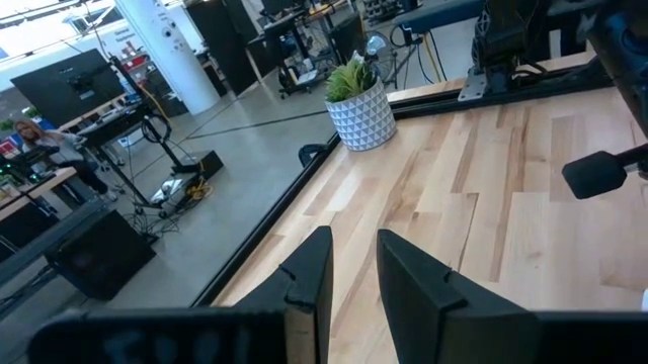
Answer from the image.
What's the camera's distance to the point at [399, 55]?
360 centimeters.
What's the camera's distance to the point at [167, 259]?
253 centimeters.
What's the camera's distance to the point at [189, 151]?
456 centimeters.
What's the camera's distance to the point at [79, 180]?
282 centimeters.
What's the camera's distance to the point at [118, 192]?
341 centimeters.
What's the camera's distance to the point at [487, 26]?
56 centimeters.
